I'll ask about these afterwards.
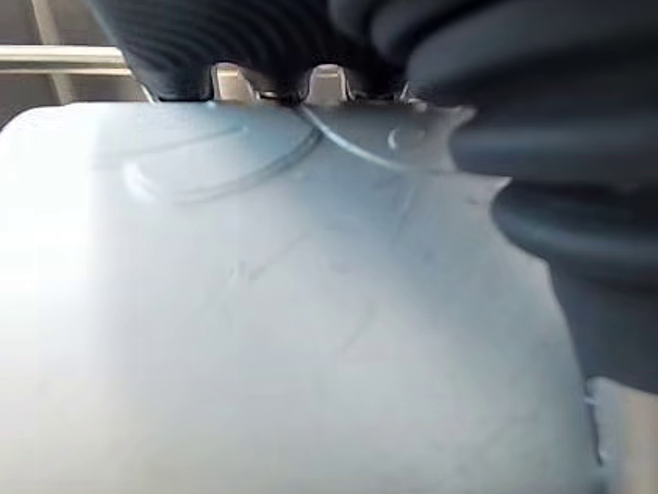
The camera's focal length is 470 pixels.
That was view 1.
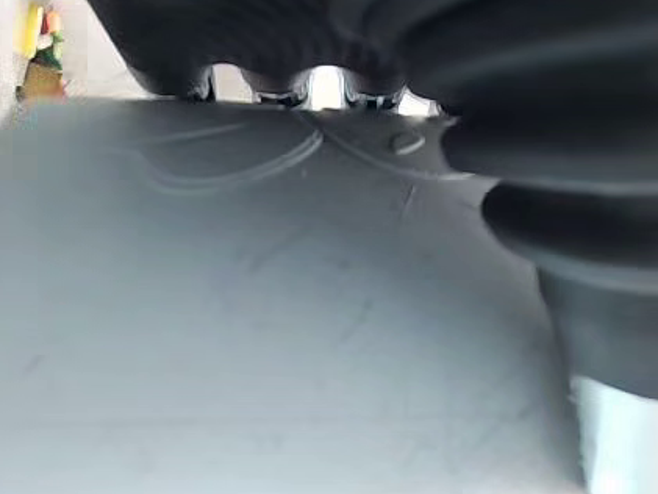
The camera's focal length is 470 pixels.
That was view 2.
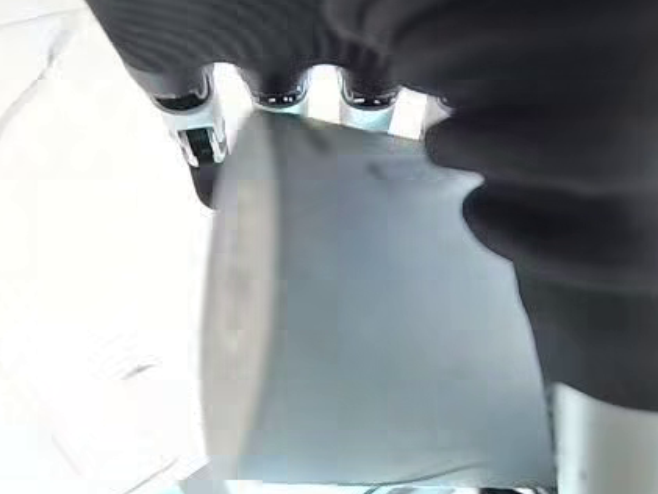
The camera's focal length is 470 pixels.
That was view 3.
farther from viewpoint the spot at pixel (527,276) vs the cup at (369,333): The cup at (369,333)
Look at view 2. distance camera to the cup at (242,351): 7.2 cm
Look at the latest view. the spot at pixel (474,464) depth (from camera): 8.6 cm
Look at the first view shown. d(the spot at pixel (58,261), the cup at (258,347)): 3.2 cm
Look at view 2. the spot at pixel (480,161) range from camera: 6.4 cm
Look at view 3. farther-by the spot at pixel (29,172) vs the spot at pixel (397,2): 59.1 cm
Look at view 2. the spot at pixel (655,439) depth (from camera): 6.0 cm
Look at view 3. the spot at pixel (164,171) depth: 74.8 cm
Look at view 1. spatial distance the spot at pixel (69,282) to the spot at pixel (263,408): 3.4 cm
